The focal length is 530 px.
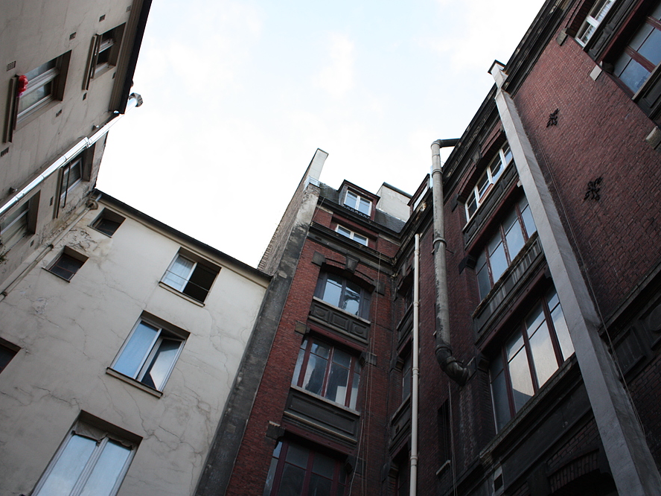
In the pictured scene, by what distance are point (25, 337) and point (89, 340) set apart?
1.55m

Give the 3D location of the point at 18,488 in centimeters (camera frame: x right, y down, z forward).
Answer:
(-664, 511, 1123)

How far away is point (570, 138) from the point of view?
13.0 metres

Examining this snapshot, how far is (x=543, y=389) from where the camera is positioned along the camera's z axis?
992cm

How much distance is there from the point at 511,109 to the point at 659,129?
670cm

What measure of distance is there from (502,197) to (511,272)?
301 cm

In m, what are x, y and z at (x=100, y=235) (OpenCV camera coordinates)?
(-7.58, -0.40, 17.42)

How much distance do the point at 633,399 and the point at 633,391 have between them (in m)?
0.14

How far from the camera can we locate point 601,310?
958 cm

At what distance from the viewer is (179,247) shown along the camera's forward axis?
18789mm

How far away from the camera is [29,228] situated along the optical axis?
48.1 ft

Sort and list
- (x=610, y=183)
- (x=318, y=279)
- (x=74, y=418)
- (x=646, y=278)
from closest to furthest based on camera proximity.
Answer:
(x=646, y=278)
(x=610, y=183)
(x=74, y=418)
(x=318, y=279)

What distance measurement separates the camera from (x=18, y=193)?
1195 centimetres

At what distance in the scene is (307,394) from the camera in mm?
16813

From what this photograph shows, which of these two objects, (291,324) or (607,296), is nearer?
(607,296)

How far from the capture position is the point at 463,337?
1465 centimetres

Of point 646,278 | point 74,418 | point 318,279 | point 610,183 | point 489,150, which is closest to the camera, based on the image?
point 646,278

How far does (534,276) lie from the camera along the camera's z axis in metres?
12.1

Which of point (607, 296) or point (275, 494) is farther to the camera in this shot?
point (275, 494)

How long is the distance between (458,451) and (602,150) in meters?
7.59

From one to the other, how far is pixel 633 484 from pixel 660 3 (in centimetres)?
1038

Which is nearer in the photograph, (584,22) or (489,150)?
(584,22)

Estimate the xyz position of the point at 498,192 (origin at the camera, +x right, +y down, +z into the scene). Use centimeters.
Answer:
(512, -169, 1607)
